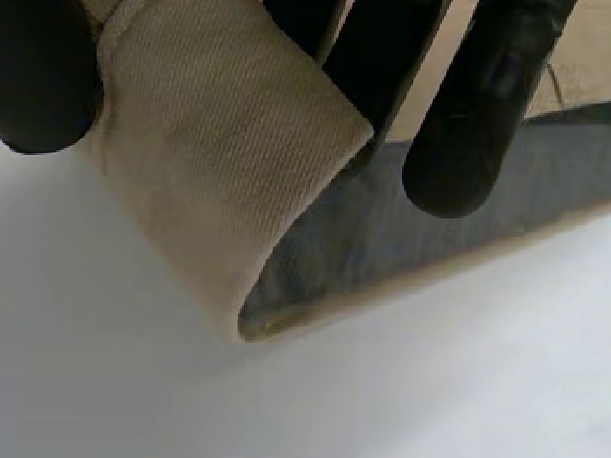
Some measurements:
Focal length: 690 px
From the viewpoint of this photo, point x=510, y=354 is 0.207 metres away.
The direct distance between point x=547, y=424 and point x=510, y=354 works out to 0.022 metres.
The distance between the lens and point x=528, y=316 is 0.214 metres.
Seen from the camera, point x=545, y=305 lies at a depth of 0.219 metres.
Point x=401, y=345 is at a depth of 0.195 metres.
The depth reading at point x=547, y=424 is 0.205 metres.
